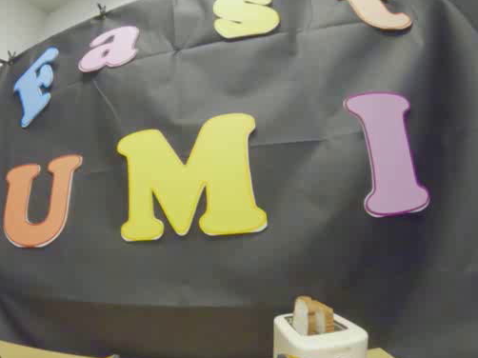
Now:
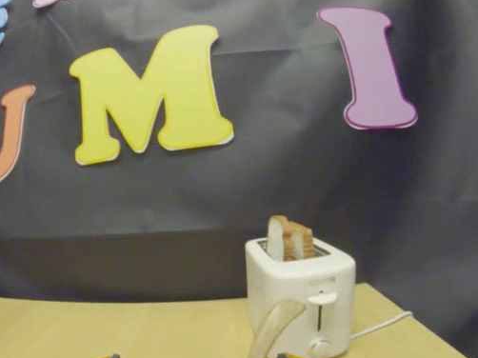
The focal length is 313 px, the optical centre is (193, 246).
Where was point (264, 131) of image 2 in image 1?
[294, 221]
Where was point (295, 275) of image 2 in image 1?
[317, 346]
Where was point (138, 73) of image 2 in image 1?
[182, 159]
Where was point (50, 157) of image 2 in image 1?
[96, 229]
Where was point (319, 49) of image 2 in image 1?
[344, 139]
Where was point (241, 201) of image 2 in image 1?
[271, 282]
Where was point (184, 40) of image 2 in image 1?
[224, 129]
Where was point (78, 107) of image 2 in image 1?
[125, 185]
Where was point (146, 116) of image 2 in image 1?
[188, 202]
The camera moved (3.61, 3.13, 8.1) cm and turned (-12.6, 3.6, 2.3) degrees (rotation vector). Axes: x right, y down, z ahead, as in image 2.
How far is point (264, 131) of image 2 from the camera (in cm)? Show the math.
Same point in image 1: (294, 221)
Lens distortion: too large to triangulate
Estimated depth ≈ 54.4 cm
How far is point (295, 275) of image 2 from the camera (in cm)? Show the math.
Same point in image 1: (317, 346)
Lens distortion: too large to triangulate
Estimated depth ≈ 36.0 cm
